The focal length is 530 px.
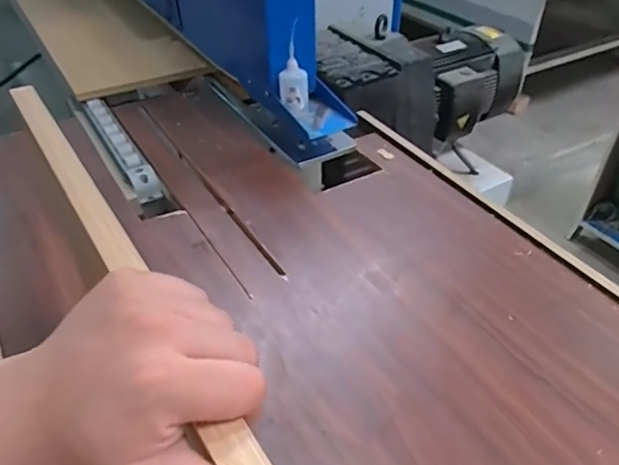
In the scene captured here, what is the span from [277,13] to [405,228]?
0.405 meters

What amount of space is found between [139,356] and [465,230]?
2.148ft

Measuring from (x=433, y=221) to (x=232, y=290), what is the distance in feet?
1.055

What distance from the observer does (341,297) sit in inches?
27.88

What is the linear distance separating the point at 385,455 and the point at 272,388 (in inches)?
5.58

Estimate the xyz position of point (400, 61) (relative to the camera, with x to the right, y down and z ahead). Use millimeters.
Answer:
(211, -396, 1207)

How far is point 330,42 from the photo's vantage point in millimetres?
1314

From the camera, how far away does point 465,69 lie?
1394 millimetres

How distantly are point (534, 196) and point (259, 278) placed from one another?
192.5 cm

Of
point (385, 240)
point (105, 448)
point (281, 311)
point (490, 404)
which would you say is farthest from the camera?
point (385, 240)

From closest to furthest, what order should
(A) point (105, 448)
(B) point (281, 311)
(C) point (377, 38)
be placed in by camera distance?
(A) point (105, 448) → (B) point (281, 311) → (C) point (377, 38)

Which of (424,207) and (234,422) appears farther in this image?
(424,207)

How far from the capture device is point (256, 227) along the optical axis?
0.811 metres

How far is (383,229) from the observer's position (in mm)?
793

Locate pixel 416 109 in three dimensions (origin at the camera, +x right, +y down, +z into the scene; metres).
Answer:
(0.259, -0.298, 1.261)

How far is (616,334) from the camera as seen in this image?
25.58 inches

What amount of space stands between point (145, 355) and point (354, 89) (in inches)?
39.53

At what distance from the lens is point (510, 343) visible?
64.3cm

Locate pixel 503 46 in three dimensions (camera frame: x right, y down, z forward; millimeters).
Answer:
(536, -515, 1427)

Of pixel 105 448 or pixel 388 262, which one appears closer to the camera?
pixel 105 448

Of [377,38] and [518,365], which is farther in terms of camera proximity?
[377,38]

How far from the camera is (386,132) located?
1016 mm

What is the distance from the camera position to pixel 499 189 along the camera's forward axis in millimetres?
1534
